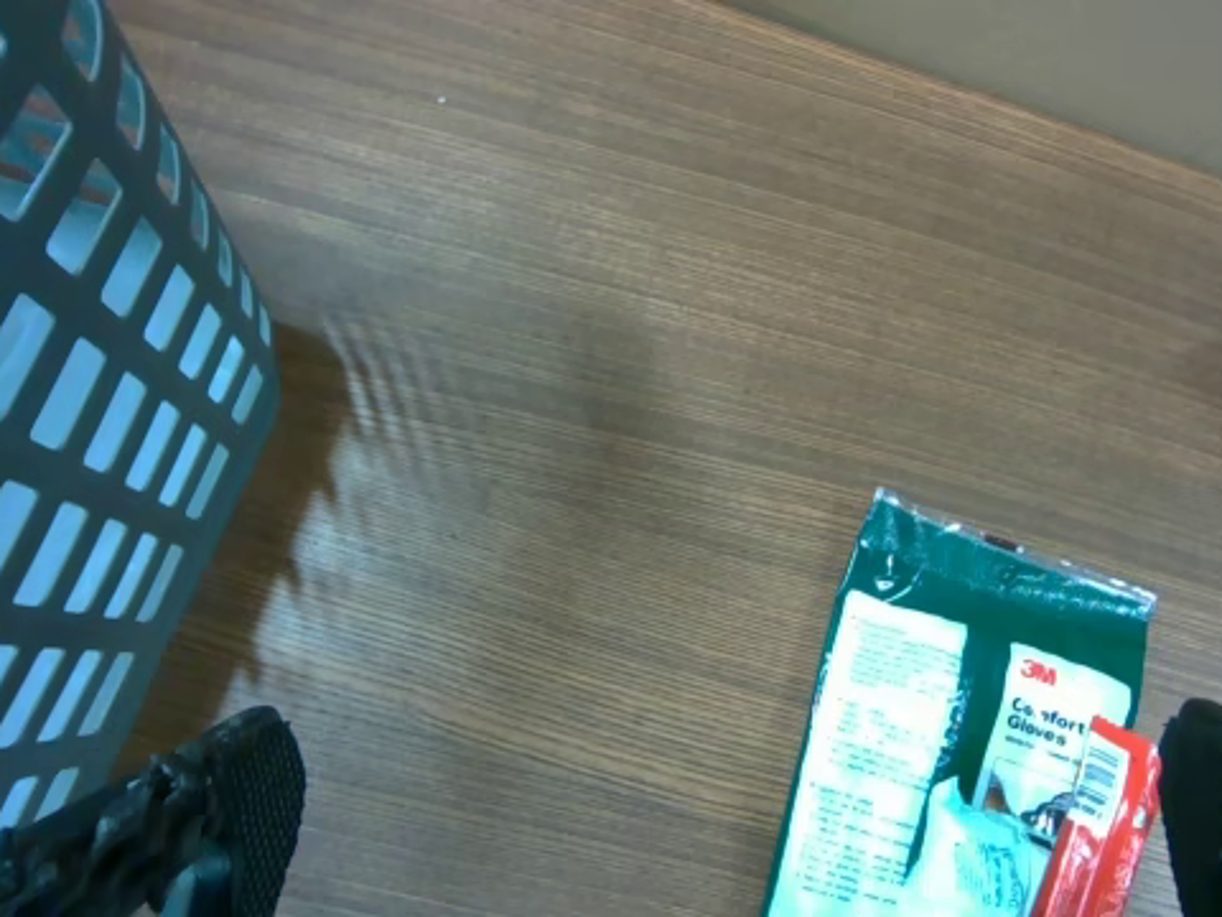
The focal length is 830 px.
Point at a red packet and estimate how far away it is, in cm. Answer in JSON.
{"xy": [1101, 836], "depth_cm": 32.8}
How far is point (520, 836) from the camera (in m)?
0.310
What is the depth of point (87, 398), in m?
0.205
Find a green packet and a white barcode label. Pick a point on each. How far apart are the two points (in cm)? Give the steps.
Green packet: at (981, 650), depth ≈ 34.2 cm
White barcode label: at (1101, 785), depth ≈ 33.4 cm
Gap across the image ≈ 7.1 cm
Depth gap = 34.2 − 33.4 = 0.8 cm
Distance = √(gap across the image² + depth gap²) = √(7.1² + 0.8²) = 7.1 cm
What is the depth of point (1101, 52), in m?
0.404
